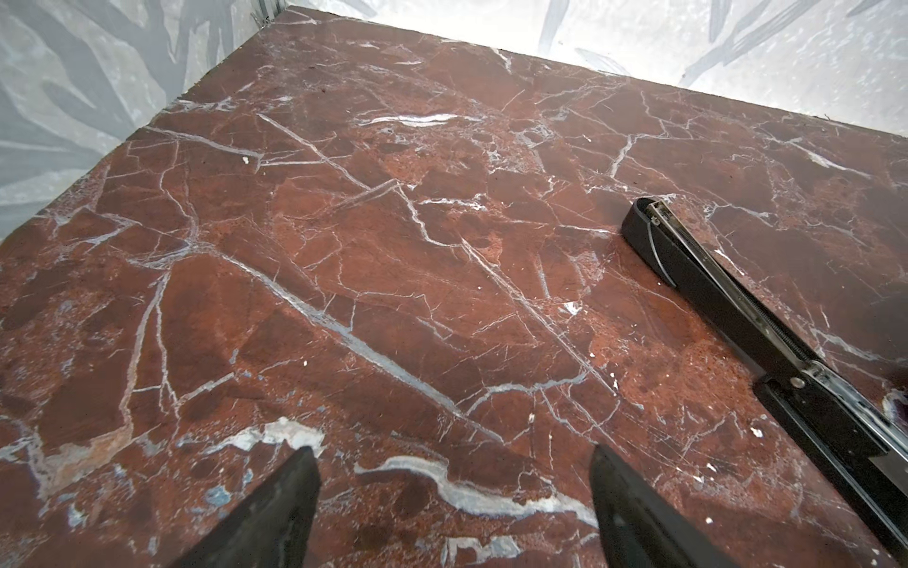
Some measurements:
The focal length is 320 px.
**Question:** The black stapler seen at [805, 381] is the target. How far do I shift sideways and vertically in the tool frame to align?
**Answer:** Move 205 millimetres right and 42 millimetres down.

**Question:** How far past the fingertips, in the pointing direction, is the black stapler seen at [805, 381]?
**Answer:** 76 millimetres along the approach axis.

